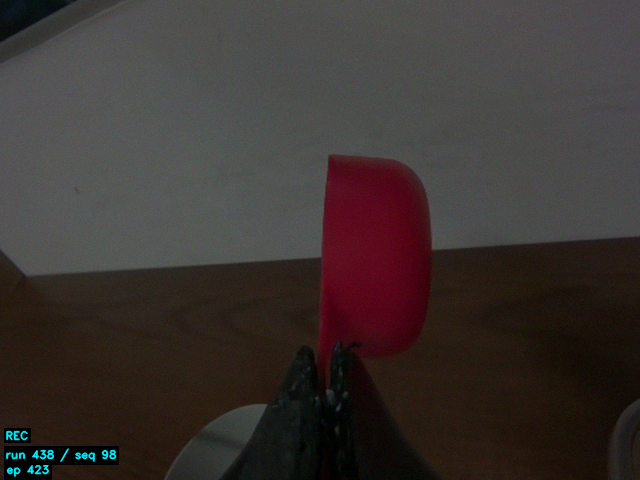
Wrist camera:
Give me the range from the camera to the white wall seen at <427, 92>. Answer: 40.8 centimeters
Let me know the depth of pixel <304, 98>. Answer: 44.9 centimeters
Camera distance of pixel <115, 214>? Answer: 67.0 centimeters
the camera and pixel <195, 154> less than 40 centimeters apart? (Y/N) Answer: N
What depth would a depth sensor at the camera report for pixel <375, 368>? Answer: 41.7 centimeters
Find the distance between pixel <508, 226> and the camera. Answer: 47.0 centimeters
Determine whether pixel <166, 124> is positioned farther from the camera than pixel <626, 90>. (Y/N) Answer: Y
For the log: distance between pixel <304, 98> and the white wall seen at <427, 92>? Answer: 12.4 centimeters
